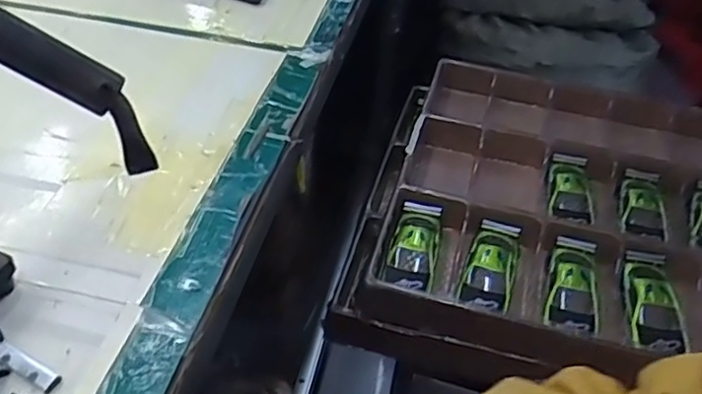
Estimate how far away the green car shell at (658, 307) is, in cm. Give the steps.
Edges: (643, 263), (661, 351)
Real size: about 8.8 cm
Size in the image = sqrt((661 - 643)^2 + (351 - 263)^2) = 90 px
Focal length: about 650 px
Depth = focal length * real size / size in the image = 650 * 8.8 / 90 = 63.6 cm
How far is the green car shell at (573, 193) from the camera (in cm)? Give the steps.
Edges: (570, 155), (570, 219)
Real size: about 7.5 cm
Size in the image = 219 - 155 = 64 px
Depth = focal length * real size / size in the image = 650 * 7.5 / 64 = 76.2 cm
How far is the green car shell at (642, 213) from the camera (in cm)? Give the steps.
Edges: (643, 180), (643, 235)
Real size: about 6.2 cm
Size in the image = 235 - 180 = 55 px
Depth = focal length * real size / size in the image = 650 * 6.2 / 55 = 73.3 cm
